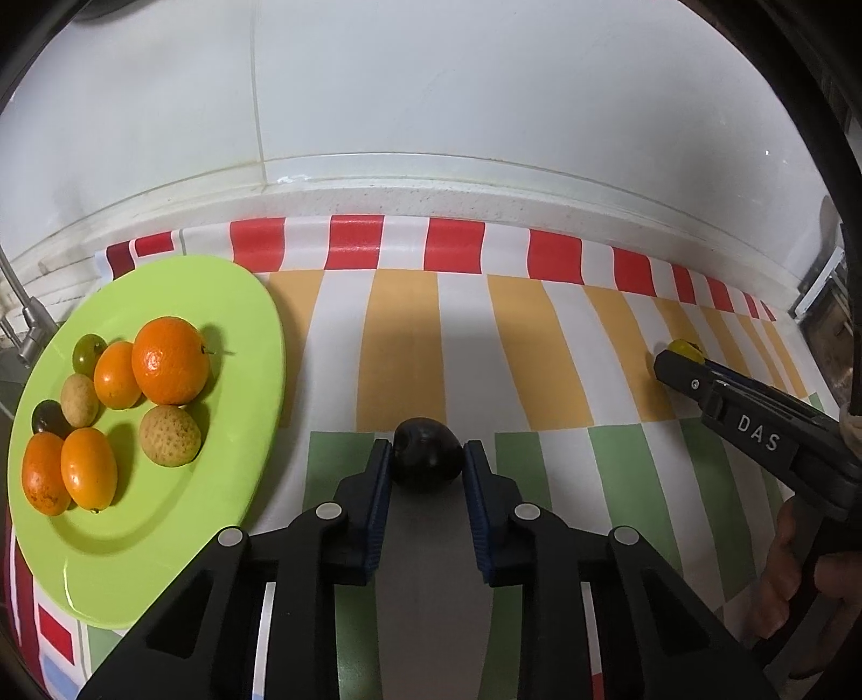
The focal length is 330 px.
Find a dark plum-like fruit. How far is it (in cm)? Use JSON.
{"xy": [428, 455], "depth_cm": 10.7}
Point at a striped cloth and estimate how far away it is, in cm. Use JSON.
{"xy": [398, 344], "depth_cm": 16.4}
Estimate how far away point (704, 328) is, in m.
0.207
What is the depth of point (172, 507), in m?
0.094
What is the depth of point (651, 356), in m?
0.179
